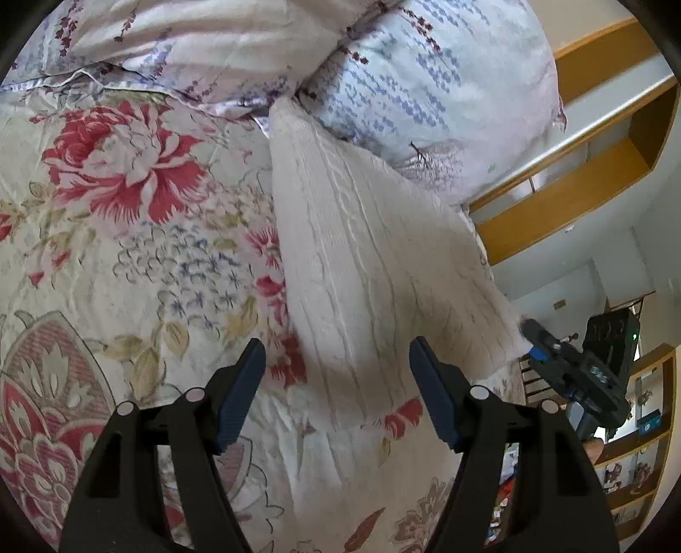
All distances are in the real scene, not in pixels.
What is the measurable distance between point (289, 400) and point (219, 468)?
0.168ft

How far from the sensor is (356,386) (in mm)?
117

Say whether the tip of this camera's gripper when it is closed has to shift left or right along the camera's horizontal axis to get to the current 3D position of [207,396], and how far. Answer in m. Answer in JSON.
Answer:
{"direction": "left", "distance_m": 0.042}

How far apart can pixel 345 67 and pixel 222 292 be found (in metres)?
0.254

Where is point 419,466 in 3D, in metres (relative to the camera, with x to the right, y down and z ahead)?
(0.062, 0.145, 0.156)

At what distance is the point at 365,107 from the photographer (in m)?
0.245

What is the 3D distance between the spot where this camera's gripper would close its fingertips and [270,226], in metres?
0.088

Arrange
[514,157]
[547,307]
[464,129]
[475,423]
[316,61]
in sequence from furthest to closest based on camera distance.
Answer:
[547,307] > [514,157] > [464,129] > [316,61] > [475,423]

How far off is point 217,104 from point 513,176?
0.805 metres

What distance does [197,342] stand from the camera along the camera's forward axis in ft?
0.339

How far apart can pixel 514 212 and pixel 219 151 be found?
1769 mm

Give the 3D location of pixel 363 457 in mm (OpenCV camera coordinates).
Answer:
(15, 108, 131)

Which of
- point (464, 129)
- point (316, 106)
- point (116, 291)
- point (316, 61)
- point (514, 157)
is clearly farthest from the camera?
point (514, 157)

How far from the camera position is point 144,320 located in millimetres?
90

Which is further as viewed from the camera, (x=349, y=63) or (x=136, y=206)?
(x=349, y=63)

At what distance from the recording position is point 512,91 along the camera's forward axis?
0.237 metres

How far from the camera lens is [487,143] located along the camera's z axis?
0.313 metres

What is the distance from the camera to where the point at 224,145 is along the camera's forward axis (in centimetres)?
16.3

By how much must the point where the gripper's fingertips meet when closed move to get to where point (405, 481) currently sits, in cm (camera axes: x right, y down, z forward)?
(4.8, 11.0, 1.1)

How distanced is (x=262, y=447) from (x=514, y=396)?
51.7 cm

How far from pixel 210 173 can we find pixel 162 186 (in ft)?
0.117

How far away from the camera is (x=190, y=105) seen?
0.153m

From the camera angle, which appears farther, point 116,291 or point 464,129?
point 464,129

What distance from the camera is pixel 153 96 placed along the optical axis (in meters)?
0.128

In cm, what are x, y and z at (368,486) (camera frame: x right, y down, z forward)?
(1.8, 12.7, 12.2)

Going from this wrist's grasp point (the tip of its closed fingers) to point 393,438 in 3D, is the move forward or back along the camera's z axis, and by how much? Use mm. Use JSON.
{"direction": "forward", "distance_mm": 23}

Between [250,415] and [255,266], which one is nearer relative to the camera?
[250,415]
